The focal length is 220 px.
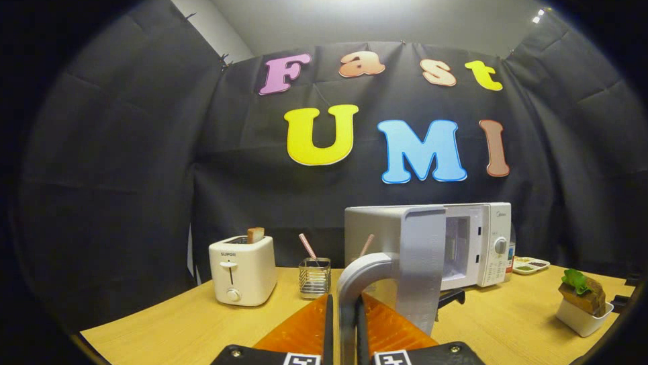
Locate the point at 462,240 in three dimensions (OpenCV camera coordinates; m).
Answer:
(0.325, 0.149, 0.427)

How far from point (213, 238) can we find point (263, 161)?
435 mm

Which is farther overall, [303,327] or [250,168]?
[250,168]

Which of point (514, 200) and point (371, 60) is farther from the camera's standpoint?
point (371, 60)

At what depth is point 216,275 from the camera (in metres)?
0.397

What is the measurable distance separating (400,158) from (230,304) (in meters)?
0.769

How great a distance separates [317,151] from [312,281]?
22.00 inches

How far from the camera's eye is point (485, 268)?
0.377 meters

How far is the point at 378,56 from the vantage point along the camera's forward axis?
95.6 cm

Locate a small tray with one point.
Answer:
(528, 265)

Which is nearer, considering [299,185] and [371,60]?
[299,185]

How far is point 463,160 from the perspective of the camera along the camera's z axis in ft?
2.484

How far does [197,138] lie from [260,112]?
0.342m

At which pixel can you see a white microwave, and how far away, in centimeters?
(483, 243), 39.5 centimeters

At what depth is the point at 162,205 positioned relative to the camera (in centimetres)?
70.7

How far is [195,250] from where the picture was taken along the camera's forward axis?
848 millimetres

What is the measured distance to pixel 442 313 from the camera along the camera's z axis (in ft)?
1.011

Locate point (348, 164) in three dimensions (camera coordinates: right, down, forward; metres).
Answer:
(0.090, -0.080, 0.828)

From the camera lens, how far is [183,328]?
0.244m

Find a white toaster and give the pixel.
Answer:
(241,269)

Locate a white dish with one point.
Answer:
(581, 320)
